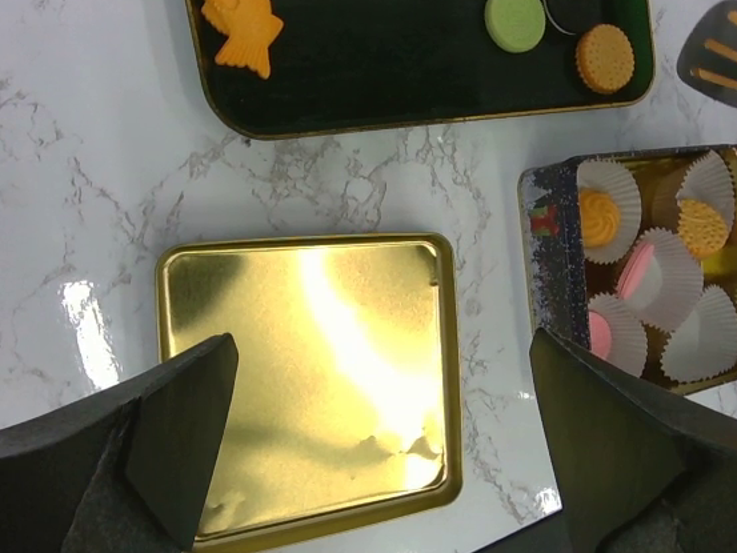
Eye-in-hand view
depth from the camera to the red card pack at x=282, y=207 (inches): No red card pack in view
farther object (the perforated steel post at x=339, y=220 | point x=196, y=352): Not in view
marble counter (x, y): x=45, y=157
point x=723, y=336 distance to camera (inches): 15.5
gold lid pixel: x=307, y=373
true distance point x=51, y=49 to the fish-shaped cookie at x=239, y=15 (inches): 3.7
